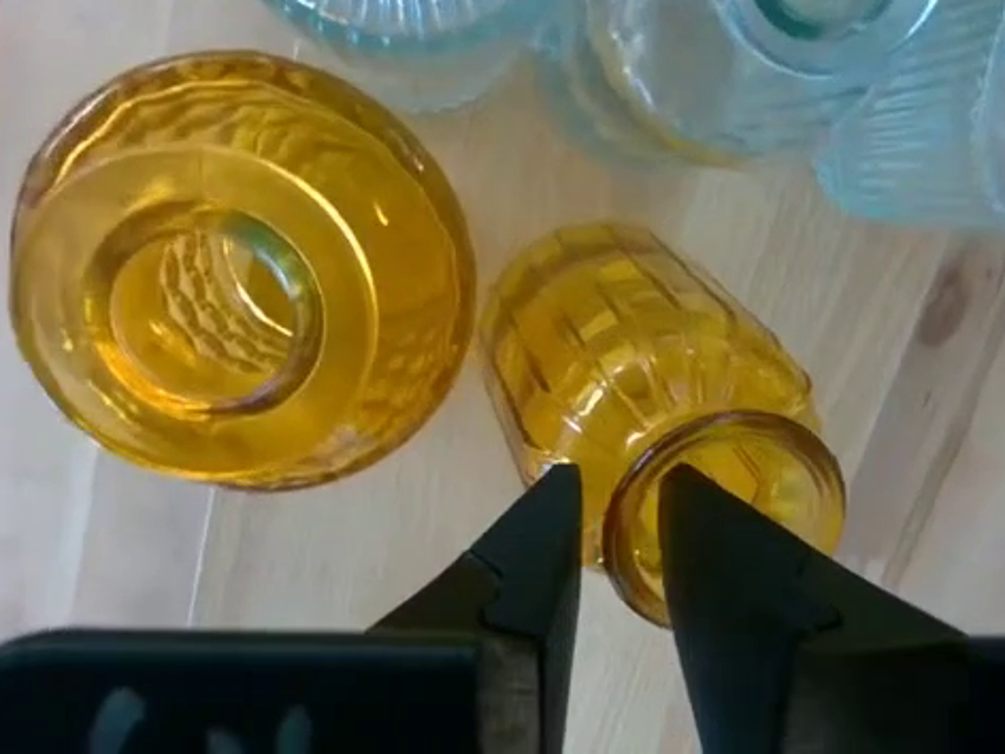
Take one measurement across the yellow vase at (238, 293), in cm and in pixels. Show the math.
Actual size: about 6.5 cm
Edge pixels: (210, 481), (275, 58)
Size in the image = sqrt((275 - 210)^2 + (481 - 58)^2) = 428 px
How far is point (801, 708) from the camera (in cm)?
5.8
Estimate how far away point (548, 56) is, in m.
0.18
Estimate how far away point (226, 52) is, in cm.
20.4
